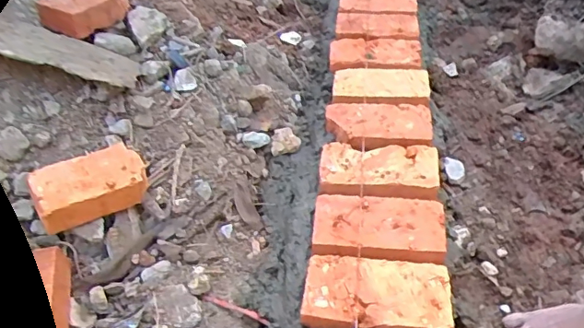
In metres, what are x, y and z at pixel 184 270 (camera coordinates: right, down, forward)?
(-0.136, 0.135, 0.661)

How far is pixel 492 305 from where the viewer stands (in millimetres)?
644

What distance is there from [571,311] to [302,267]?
312mm

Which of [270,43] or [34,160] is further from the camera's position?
[270,43]

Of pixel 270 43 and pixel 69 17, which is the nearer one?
pixel 69 17

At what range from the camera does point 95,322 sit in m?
0.608

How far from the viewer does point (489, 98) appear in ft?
3.026

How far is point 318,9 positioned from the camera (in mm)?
1122

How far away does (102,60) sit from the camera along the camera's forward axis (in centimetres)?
71.8

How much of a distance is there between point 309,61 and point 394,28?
169 millimetres

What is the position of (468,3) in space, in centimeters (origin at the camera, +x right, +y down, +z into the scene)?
(38.8, -35.4, 114.9)

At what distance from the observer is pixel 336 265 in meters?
0.582

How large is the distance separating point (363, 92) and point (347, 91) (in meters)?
0.025

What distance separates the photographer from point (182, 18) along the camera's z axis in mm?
836

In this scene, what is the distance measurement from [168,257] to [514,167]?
1.724ft

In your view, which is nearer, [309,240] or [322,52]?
[309,240]

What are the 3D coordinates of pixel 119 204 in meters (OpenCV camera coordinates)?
(-0.215, 0.050, 0.651)

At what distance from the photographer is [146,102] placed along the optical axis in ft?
2.414

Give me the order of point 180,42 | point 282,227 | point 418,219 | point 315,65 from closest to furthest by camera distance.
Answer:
point 418,219
point 282,227
point 180,42
point 315,65

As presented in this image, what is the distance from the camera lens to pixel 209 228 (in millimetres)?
708

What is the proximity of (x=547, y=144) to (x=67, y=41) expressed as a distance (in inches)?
28.34

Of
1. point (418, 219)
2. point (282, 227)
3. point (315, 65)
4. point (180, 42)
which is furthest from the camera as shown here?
point (315, 65)

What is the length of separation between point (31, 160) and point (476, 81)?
75.1 cm
